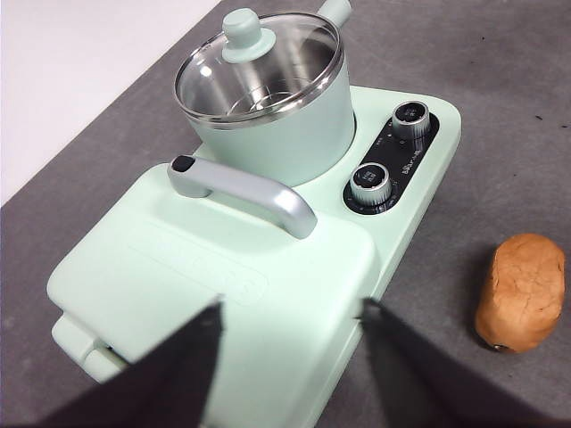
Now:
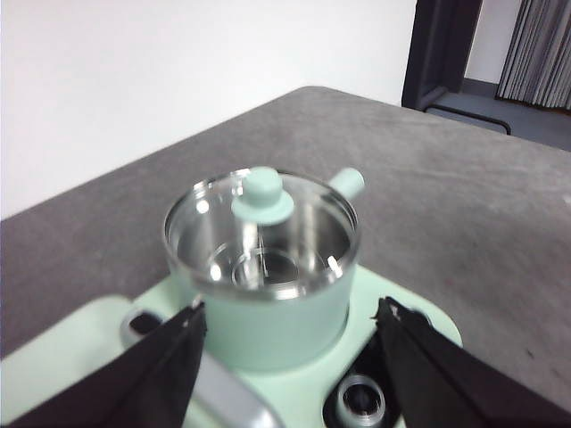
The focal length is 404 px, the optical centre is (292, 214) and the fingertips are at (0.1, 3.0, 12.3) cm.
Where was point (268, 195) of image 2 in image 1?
[248, 32]
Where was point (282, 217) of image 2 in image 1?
[266, 48]
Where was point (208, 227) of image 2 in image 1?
[218, 90]
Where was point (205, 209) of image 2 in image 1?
[208, 72]
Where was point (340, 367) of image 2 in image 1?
[353, 165]
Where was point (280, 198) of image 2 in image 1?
[261, 33]
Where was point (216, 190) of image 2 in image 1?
[212, 53]
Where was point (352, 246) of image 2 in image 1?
[335, 54]
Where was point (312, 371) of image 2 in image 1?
[332, 172]
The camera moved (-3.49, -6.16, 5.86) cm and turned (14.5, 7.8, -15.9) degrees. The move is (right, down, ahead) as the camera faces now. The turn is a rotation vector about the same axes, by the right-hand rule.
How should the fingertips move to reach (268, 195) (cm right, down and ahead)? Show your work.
Match in image 1: (248, 32)
Lens distortion: small
Without the rotation = (248, 32) rotated by (-14.5, -7.8, 15.9) degrees = (233, 130)
Shift in y = 130 - 195 = -65 px
Pixels from centre = 130 - 214 = -84 px
Depth = (focal length · move down - pixels from centre · move ahead) / shift = (404 · (-6.16) - (-84) · 5.86) / (-65) = (-2488.64 - (-492.24)) / (-65) = -1996.4 / (-65) = 30.7 cm
Right of the camera = (x - centre x) · depth / focal length = (268 - 292) · 30.7 / 404 = -1.8 cm
Down from the camera = (y - centre y) · depth / focal length = (195 - 214) · 30.7 / 404 = -1.4 cm
From the fingertips = (right, down, depth) - fingertips = (-1.8, -1.4, 30.7) - (0.1, 3.0, 12.3) = (-1.9, -4.4, 18.4) cm
Would the fingertips close on that exact spot? no
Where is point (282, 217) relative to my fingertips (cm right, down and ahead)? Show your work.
Match in image 1: (266, 48)
Lens distortion: small
Without the rotation = (266, 48) rotated by (-14.5, -7.8, 15.9) degrees = (245, 148)
Shift in y = 148 - 217 = -69 px
Pixels from centre = 148 - 214 = -66 px
Depth = (focal length · move down - pixels from centre · move ahead) / shift = (404 · (-6.16) - (-66) · 5.86) / (-69) = (-2488.64 - (-386.76)) / (-69) = -2101.88 / (-69) = 30.5 cm
Right of the camera = (x - centre x) · depth / focal length = (282 - 292) · 30.5 / 404 = -0.8 cm
Down from the camera = (y - centre y) · depth / focal length = (217 - 214) · 30.5 / 404 = 0.2 cm
From the fingertips = (right, down, depth) - fingertips = (-0.8, 0.2, 30.5) - (0.1, 3.0, 12.3) = (-0.9, -2.8, 18.2) cm
Would the fingertips close on that exact spot? no
